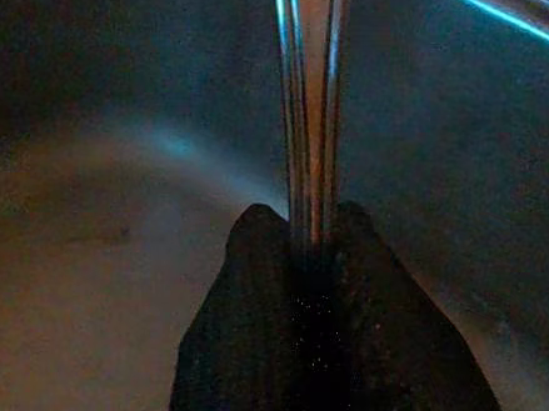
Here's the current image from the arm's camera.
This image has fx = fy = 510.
The spot at pixel 337,365 and the spoon at pixel 308,54 sit about 49 millimetres from each other.
Looking at the spoon at pixel 308,54 and the spot at pixel 184,231, the camera sits closer to the spoon at pixel 308,54.
The spot at pixel 417,321 has a depth from the camera of 65 millimetres.
